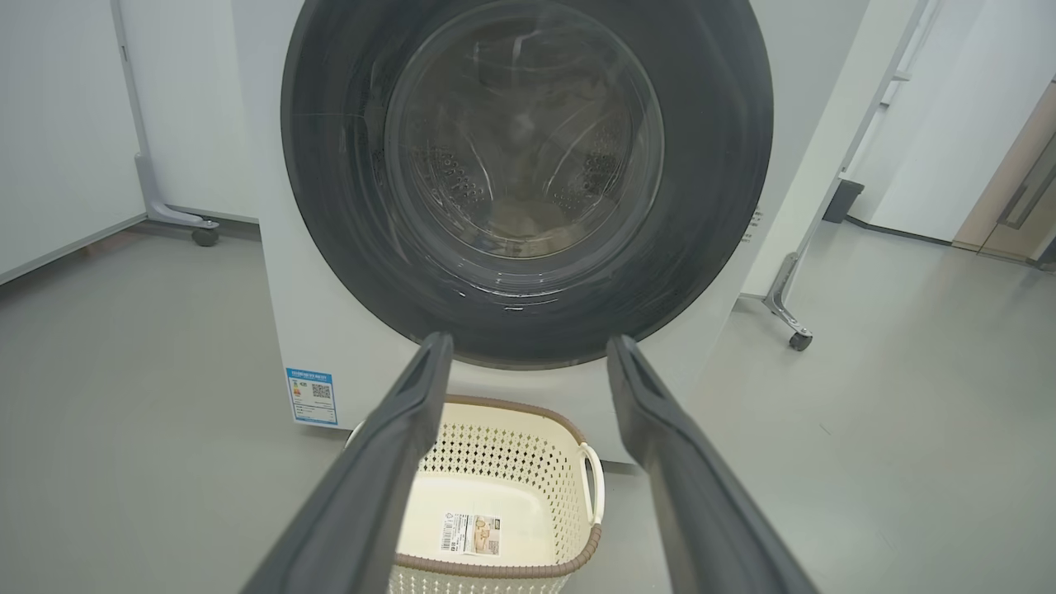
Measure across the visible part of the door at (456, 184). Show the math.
True size ≈ 47.5 cm
Edge pixels: (291, 184), (762, 184)
Apparent size = 762 - 291 = 471 px
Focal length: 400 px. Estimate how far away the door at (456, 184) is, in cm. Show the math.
Depth = focal length · true size / apparent size = 400 · 47.5 / 471 = 40.3 cm
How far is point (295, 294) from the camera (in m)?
0.52
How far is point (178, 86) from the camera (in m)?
0.99
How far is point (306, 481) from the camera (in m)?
0.58
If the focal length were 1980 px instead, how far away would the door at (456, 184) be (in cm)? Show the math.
Depth = focal length · true size / apparent size = 1980 · 47.5 / 471 = 199.7 cm
